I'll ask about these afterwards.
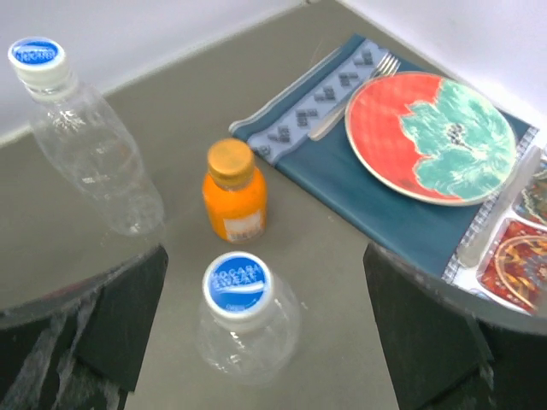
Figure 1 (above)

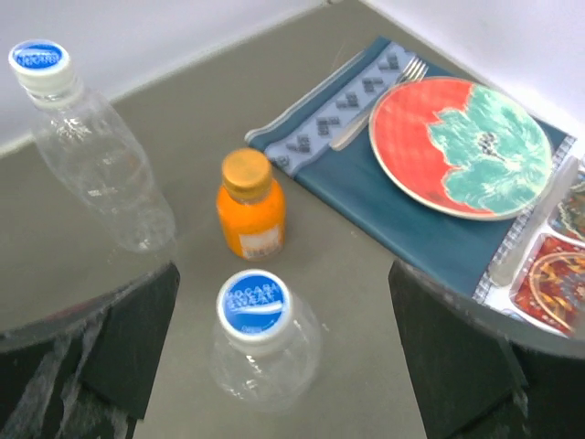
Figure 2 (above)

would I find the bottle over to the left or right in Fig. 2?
left

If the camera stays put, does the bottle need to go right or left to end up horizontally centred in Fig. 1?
right

